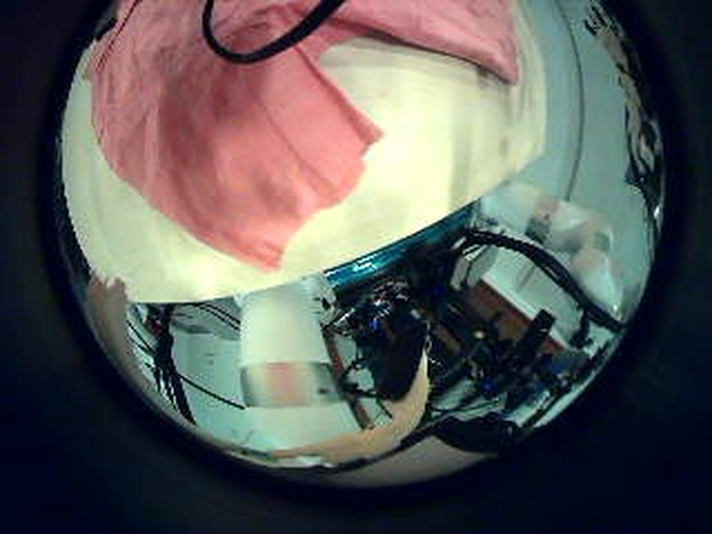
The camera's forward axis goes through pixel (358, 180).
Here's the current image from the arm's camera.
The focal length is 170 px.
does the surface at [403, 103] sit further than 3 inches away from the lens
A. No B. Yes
B.
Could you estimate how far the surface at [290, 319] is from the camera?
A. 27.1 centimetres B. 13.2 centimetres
B.
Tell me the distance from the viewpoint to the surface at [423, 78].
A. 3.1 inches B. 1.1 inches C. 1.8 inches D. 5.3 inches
D.
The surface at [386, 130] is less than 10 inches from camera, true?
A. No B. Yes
B.
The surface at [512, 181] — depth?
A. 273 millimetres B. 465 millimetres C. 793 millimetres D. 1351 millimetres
A.
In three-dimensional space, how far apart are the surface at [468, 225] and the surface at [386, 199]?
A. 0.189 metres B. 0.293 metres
B.
